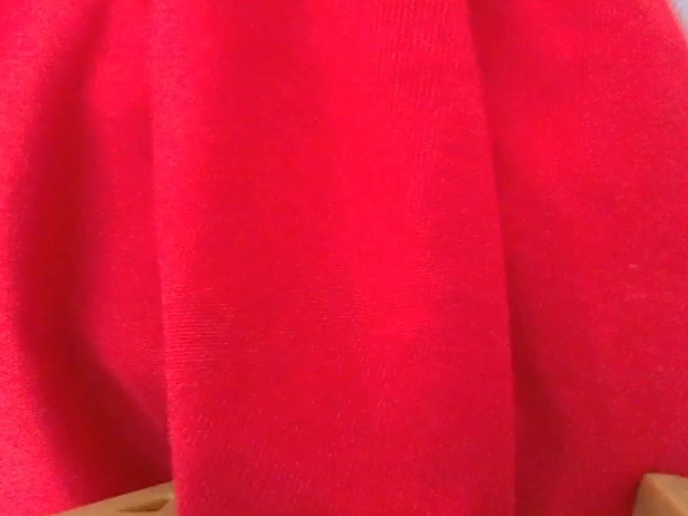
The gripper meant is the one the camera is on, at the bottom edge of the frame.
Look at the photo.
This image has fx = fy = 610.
aim check on the red cloth at pixel (333, 225), tolerance 31 millimetres
Answer: No.
how much further forward from the jaw tips to the red cloth at pixel (333, 225)
No need to be exact. Reply in plain English.
Answer: The red cloth at pixel (333, 225): 10 millimetres.
